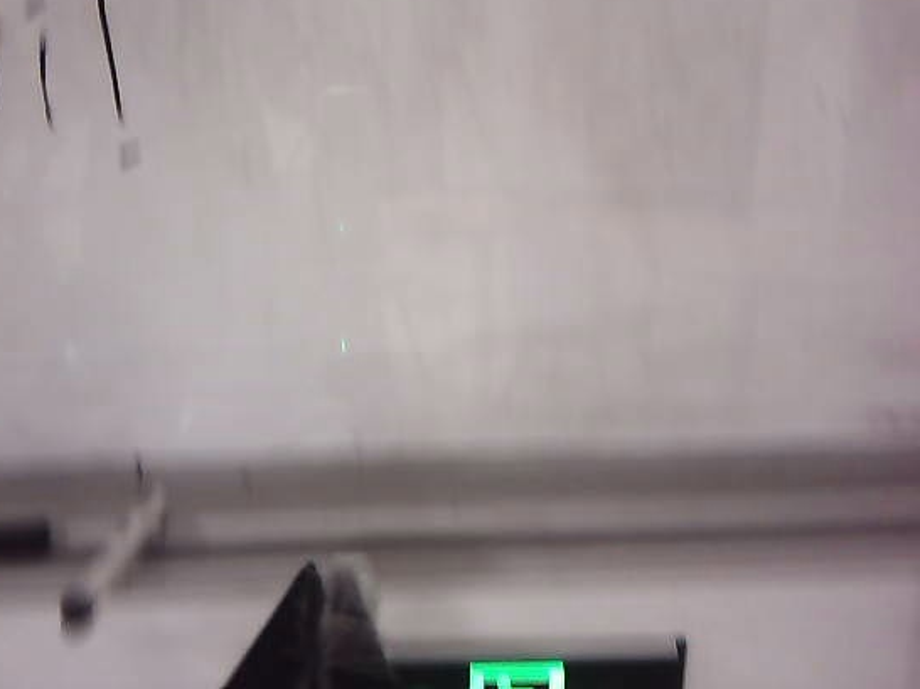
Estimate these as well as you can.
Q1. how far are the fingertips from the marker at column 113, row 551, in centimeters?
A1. 33.8

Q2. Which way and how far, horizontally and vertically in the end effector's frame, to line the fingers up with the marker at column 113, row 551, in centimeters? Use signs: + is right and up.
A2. [-13.6, -23.9]

